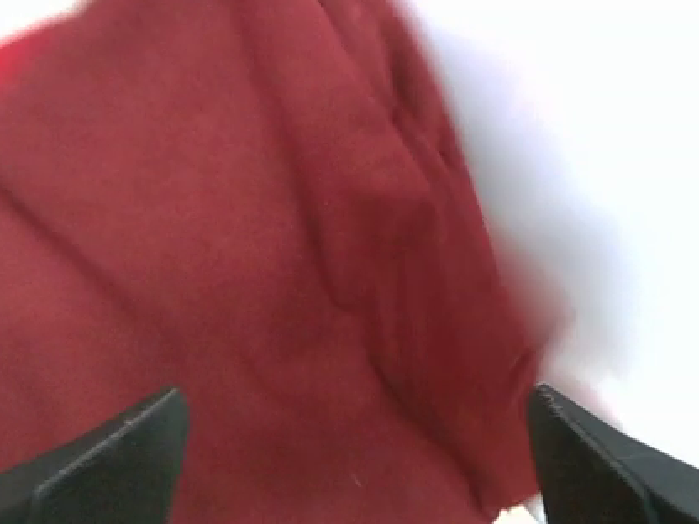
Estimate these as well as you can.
Question: Advance the TCP 30 mm along its approach direction: would it remain short of the maroon cloth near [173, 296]?
Answer: Yes

Question: The maroon cloth: left or right of the hand?
Answer: Left

